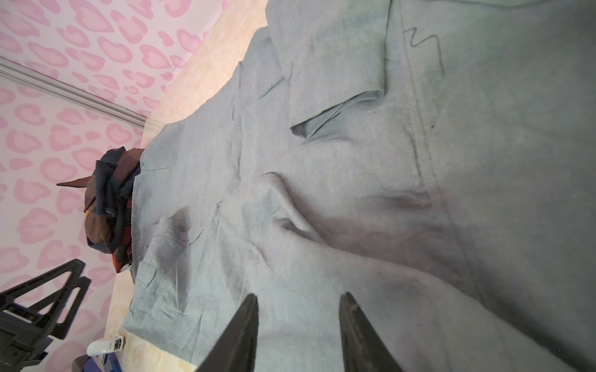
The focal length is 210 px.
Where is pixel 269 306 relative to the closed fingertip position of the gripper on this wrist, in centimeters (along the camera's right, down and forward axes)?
(-2.1, 4.2, 7.8)

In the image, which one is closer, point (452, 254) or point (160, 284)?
point (452, 254)

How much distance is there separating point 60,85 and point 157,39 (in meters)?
0.373

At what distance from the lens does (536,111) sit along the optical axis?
10.1cm

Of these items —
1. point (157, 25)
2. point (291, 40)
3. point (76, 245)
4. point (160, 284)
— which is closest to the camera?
point (291, 40)

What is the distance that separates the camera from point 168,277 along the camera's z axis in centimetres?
28.1

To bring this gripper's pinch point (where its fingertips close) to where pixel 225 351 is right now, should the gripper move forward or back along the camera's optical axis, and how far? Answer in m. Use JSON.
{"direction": "back", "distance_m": 0.031}

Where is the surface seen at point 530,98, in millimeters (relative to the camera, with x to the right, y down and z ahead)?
(116, -41, 103)

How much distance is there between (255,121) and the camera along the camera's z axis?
27.0 cm

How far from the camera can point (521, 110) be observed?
10.5cm

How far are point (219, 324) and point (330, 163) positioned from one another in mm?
195

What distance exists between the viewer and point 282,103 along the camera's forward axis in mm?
239

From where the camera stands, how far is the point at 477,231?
10.4cm

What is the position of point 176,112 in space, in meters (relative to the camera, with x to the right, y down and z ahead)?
(-0.300, -0.175, 0.519)

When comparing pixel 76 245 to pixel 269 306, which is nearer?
pixel 269 306

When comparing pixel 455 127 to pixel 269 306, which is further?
pixel 269 306

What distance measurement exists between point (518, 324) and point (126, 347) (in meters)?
0.595

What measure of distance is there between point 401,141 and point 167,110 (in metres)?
0.638

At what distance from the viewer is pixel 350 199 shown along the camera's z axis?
15.6 cm

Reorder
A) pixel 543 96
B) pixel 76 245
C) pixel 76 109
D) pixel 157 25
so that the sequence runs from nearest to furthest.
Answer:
pixel 543 96, pixel 157 25, pixel 76 245, pixel 76 109

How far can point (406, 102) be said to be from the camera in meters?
0.140

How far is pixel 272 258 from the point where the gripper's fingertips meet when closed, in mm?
81

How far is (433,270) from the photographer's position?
11.5 cm

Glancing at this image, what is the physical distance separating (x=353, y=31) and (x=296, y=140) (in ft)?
0.323

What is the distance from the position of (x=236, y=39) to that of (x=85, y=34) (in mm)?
444

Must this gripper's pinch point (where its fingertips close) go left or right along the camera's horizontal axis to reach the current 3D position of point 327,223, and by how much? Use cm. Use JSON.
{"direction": "right", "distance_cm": 2.6}

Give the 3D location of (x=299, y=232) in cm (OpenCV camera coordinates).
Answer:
(0.2, 3.3, 16.3)
